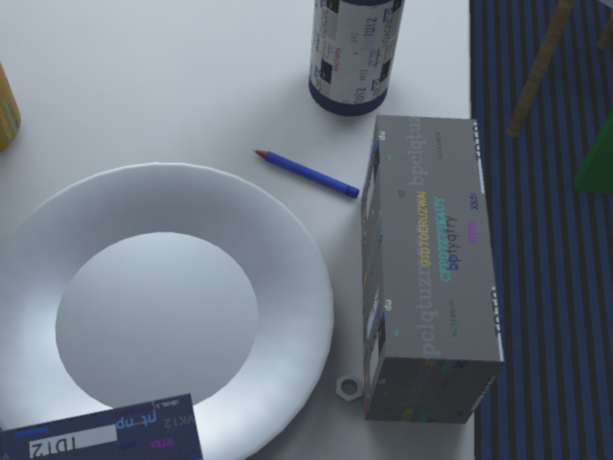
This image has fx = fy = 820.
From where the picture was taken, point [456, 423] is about 503 mm away.
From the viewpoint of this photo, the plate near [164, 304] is 534 mm away.
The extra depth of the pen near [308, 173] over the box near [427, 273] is 143 mm.
